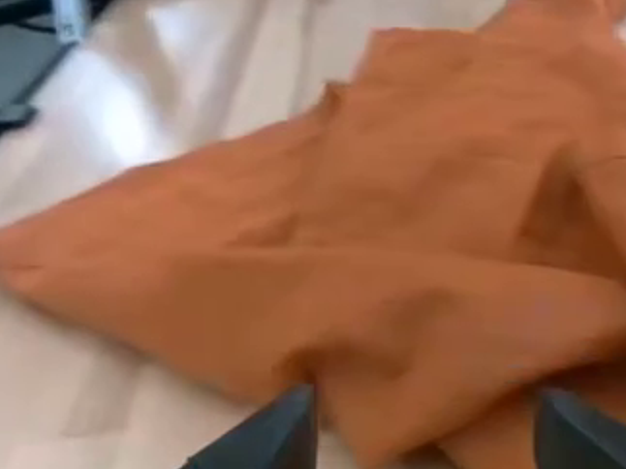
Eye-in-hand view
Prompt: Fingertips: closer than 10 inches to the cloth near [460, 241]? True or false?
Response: True.

